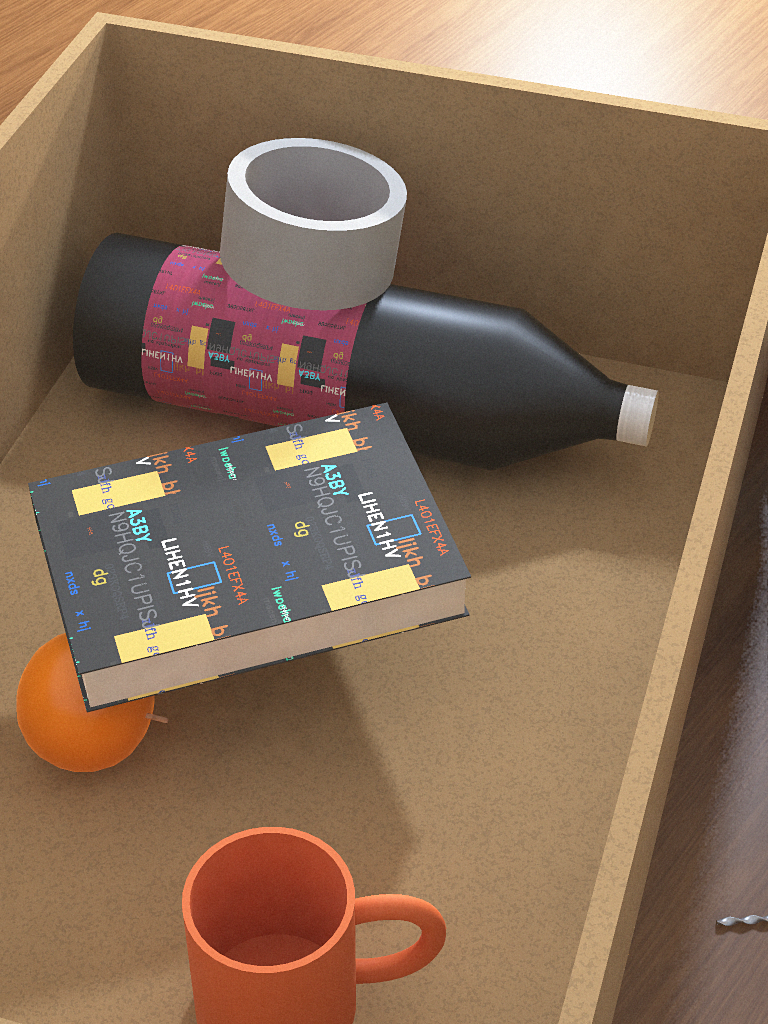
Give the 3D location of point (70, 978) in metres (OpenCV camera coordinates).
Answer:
(-0.132, 0.196, 0.763)

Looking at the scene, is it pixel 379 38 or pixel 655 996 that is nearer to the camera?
pixel 655 996

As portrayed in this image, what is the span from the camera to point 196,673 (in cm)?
79.3

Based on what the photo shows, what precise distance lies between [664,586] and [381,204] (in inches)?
9.91

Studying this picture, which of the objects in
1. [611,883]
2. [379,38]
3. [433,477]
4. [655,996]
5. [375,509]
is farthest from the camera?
[379,38]

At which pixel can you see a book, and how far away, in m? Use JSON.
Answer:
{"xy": [245, 554], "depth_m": 0.813}

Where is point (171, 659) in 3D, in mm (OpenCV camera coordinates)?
(-91, 63, 781)

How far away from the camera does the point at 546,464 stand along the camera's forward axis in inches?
39.20

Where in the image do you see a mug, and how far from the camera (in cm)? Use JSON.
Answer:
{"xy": [285, 921], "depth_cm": 76.8}

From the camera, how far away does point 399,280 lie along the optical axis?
3.506 ft

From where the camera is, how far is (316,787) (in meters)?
0.836

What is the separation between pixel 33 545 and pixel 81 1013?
11.02 inches

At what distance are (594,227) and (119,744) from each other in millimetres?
399

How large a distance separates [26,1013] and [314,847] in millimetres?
144

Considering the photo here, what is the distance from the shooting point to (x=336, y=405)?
95.7 cm

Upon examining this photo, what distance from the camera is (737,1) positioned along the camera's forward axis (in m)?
1.377

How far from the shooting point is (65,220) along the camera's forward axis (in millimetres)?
1011

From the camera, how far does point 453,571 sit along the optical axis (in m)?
0.805

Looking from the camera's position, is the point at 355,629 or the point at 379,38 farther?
the point at 379,38
